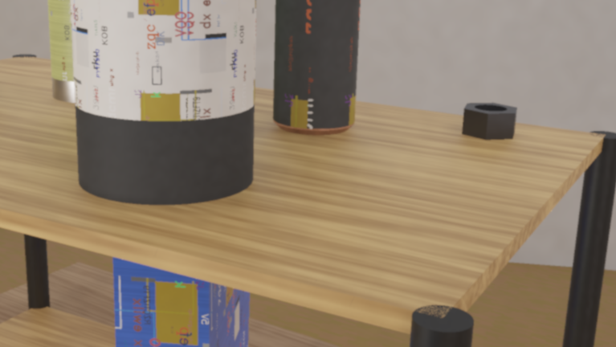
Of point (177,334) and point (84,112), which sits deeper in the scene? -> Point (177,334).
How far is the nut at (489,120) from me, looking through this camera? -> ~53.6 cm.
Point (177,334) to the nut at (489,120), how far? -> ~23.3 cm.
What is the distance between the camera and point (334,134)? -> ~54.0 cm.
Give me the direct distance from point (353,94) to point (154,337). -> ~19.5 cm.
